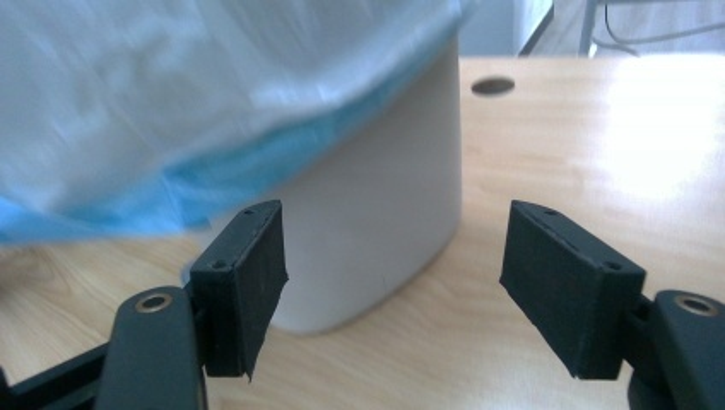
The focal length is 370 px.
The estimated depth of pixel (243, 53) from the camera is 11.4 cm.
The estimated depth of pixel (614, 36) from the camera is 180.8 cm.
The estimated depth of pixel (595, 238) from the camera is 7.8 cm.
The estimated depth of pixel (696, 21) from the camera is 173.1 cm.
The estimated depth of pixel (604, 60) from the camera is 42.1 cm.
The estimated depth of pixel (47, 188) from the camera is 12.9 cm.
